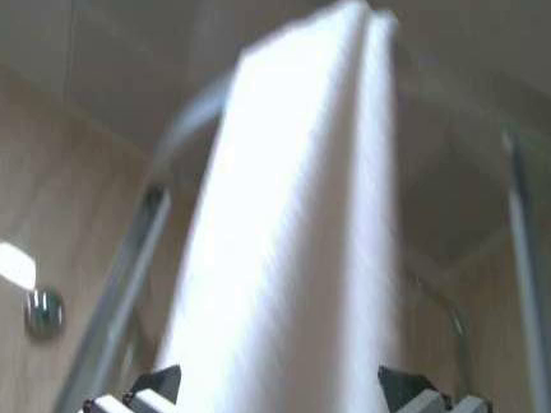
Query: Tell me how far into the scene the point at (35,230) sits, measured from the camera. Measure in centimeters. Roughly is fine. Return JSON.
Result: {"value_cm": 102}
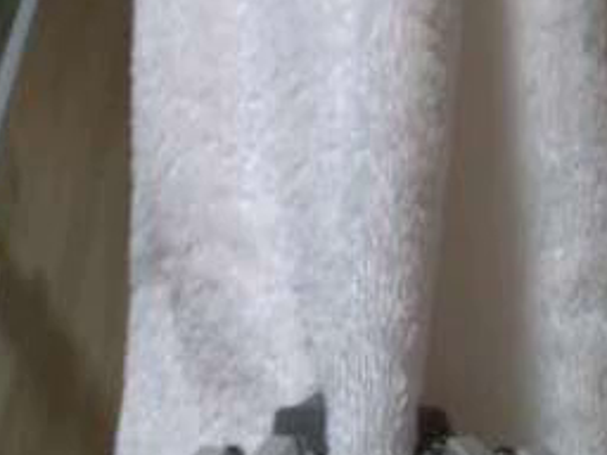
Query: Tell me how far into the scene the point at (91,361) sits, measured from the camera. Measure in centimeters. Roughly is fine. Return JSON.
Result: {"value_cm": 98}
